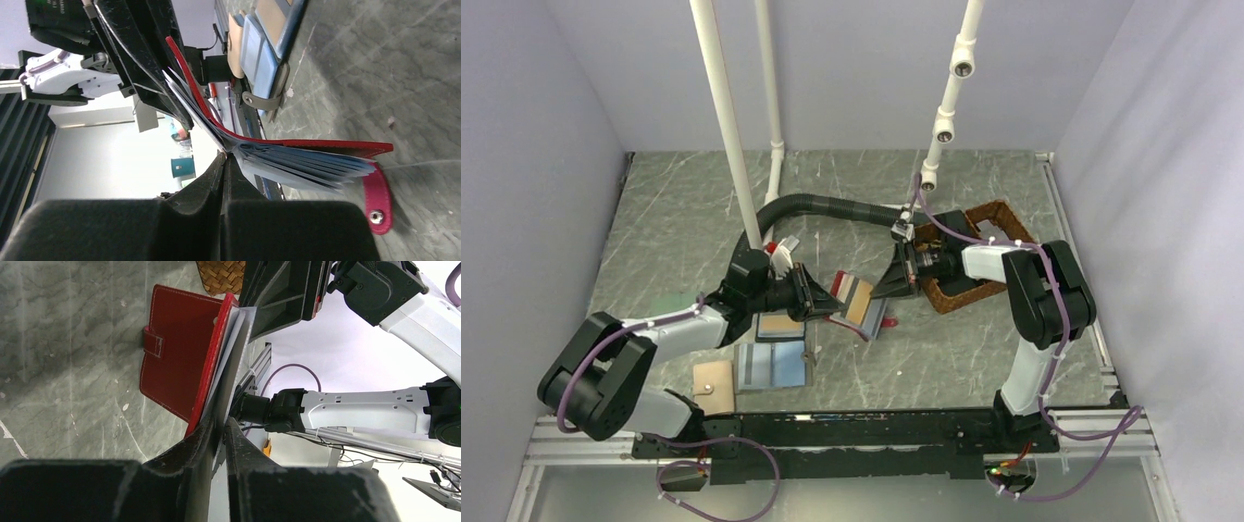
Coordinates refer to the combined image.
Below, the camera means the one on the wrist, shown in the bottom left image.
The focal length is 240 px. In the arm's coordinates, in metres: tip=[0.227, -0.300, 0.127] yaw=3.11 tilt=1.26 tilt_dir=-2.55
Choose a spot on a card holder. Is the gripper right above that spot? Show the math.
Card holder: at (179, 358)
Going straight down, the gripper lands at: (90, 398)
Gap right in the picture ≈ 0.049 m
Gap up in the picture ≈ 0.028 m
Picture right, in the arm's axes = (cos(yaw), sin(yaw)) = (cos(3.11), sin(3.11)) = (-1.000, 0.032)
Picture up, in the arm's axes = (-sin(yaw), cos(yaw)) = (-0.032, -1.000)
Move = gap right * picture right + gap up * picture up = 0.049 * (-1.000, 0.032) + 0.028 * (-0.032, -1.000) = (-0.050, -0.026) m
New position = tip + move = (0.227, -0.300) + (-0.050, -0.026) = (0.177, -0.326) m
Distance to move = sqrt((-0.050)^2 + (-0.026)^2) = 0.056 m
Lined up (within 0.02 m)? 0.056 >= 0.02, so no
